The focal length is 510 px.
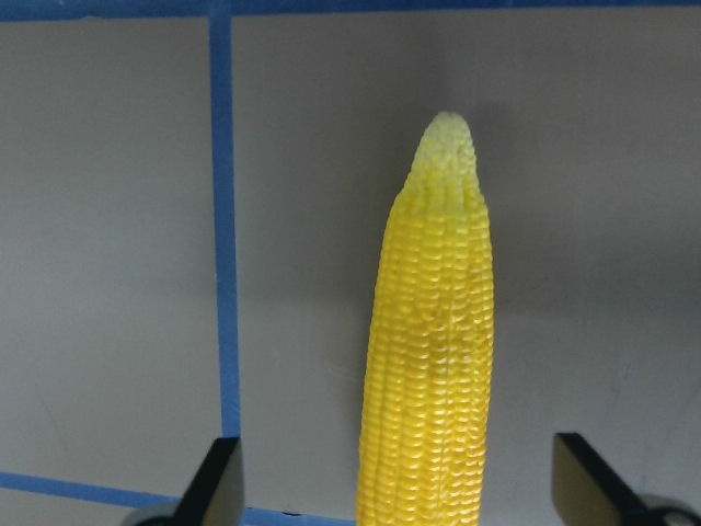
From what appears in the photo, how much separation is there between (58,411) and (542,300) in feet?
0.808

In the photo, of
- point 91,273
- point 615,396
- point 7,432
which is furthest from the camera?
point 7,432

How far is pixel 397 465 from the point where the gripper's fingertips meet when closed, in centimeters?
3.4

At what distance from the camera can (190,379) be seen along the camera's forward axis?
0.246m

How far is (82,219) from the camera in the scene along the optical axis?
23.9cm

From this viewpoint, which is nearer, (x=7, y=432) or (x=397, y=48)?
(x=397, y=48)

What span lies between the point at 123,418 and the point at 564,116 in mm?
249

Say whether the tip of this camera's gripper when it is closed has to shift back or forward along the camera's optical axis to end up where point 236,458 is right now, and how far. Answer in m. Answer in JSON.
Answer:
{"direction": "back", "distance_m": 0.022}

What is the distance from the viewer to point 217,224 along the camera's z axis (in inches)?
9.01

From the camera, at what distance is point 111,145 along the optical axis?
0.230 metres

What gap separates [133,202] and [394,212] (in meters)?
0.126

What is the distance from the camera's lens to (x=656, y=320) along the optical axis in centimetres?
20.7

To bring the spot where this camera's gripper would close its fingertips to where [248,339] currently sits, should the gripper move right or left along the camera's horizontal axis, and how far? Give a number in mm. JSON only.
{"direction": "left", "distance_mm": 62}

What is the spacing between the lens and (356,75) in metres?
0.207

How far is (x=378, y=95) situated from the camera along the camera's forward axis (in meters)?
0.207

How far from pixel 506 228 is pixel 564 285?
34 mm

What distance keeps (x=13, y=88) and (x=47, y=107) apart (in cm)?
1.9

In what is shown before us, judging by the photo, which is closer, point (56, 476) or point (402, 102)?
point (402, 102)

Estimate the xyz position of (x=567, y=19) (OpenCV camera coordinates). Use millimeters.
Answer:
(80, -92, 191)

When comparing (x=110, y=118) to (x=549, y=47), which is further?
(x=110, y=118)

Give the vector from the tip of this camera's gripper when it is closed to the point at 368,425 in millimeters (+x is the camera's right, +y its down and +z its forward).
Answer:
(-7, 6, 38)

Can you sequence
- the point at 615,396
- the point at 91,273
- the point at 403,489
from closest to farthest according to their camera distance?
the point at 403,489, the point at 615,396, the point at 91,273

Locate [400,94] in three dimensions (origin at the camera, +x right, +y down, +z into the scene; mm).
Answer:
(18, -68, 206)

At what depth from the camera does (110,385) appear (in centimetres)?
25.4

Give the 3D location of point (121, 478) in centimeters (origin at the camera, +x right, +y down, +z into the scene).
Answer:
(-12.3, 11.3, 26.5)

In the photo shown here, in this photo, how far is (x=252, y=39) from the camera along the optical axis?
21.1 cm

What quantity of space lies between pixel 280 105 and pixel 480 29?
0.085 meters
